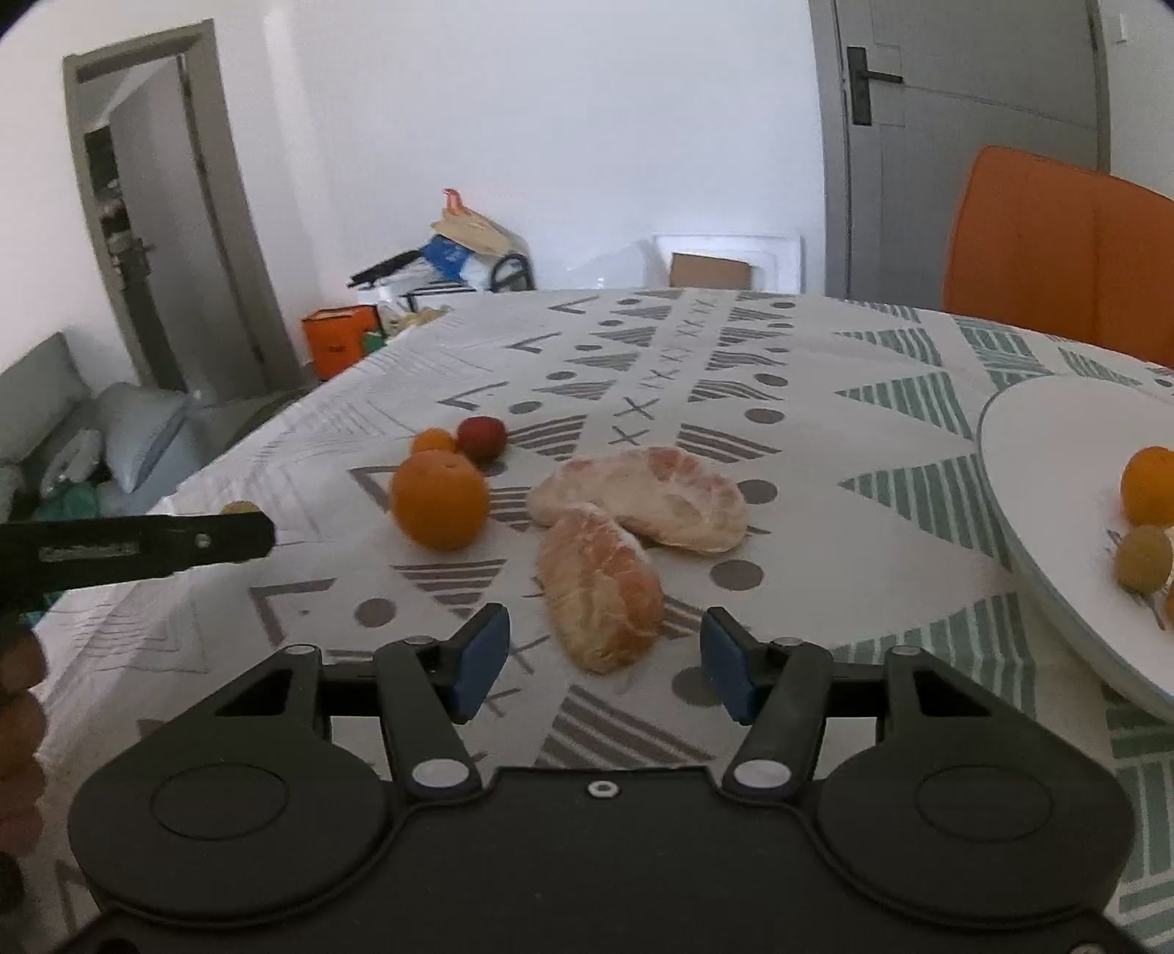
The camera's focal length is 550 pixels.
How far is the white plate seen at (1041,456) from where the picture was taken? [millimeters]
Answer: 178mm
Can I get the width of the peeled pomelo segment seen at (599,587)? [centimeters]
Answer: 4cm
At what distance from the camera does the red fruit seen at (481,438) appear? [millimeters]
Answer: 259mm
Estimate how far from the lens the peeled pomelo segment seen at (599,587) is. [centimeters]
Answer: 16cm
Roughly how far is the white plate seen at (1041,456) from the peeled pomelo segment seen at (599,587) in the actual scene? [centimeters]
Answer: 19cm
